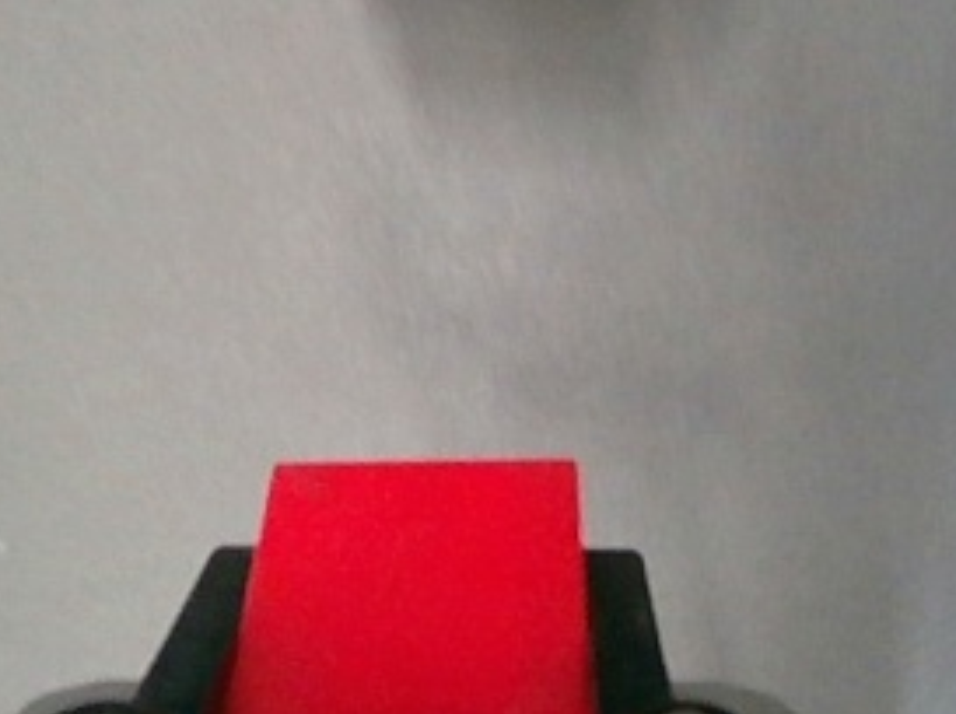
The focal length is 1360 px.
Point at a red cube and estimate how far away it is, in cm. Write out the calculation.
Pixel: (411, 691)
Edge pixels: (229, 694), (593, 694)
Size in pixels = 593 - 229 = 364 px
Actual size ~ 3.5 cm
Distance = focal length * actual size / size in pixels = 1360 * 3.5 / 364 = 13.1 cm
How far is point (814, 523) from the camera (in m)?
0.245
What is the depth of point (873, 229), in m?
0.208
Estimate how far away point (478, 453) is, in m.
0.238
